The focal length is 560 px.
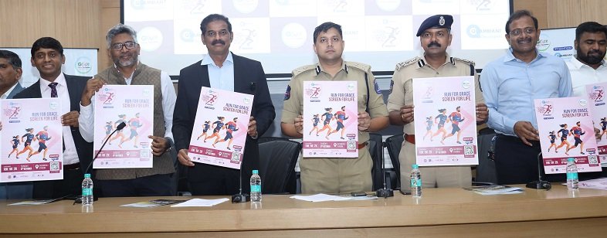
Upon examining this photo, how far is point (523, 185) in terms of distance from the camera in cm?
327

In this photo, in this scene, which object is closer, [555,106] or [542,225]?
[542,225]

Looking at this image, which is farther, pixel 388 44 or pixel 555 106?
pixel 388 44

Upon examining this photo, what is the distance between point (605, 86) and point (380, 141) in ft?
5.72

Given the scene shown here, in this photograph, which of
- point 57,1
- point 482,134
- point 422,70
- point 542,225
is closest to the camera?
point 542,225

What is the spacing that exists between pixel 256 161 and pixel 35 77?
307cm

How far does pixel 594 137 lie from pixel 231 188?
7.20 ft

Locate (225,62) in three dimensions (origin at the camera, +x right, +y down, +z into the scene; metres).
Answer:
(-0.53, -0.38, 3.77)

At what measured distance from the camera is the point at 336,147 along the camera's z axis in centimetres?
326

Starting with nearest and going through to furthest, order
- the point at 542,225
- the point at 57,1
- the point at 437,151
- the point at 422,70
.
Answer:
the point at 542,225
the point at 437,151
the point at 422,70
the point at 57,1

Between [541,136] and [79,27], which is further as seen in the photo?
[79,27]

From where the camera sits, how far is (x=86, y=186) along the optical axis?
9.53 feet

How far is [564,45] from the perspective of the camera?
540cm

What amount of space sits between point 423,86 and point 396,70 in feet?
2.15

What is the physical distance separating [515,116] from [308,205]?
1.79m

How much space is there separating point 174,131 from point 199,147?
47 centimetres

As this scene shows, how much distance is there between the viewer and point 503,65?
12.5ft

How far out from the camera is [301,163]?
3715mm

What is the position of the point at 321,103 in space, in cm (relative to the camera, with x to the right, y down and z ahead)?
(11, -9, 327)

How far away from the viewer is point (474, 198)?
272 centimetres

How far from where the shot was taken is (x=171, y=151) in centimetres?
450

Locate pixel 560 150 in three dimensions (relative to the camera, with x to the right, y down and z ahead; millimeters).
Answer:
(1469, 179, 3197)

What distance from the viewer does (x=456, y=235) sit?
2.61 meters
